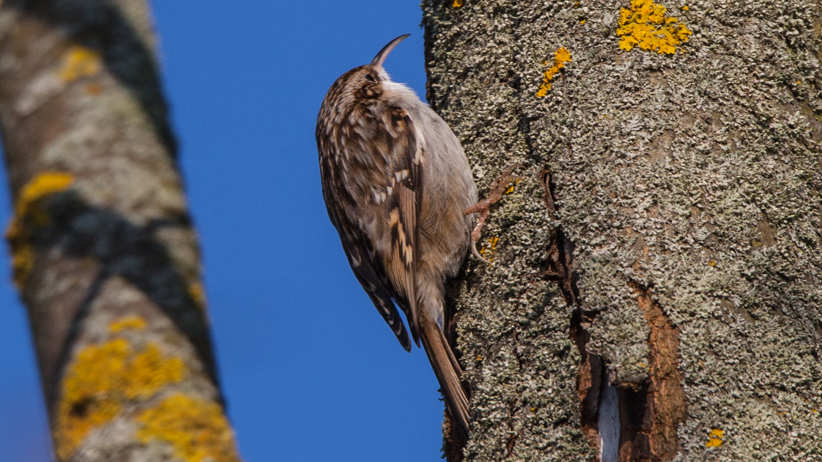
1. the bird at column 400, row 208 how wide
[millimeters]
41
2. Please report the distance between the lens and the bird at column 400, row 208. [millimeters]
341
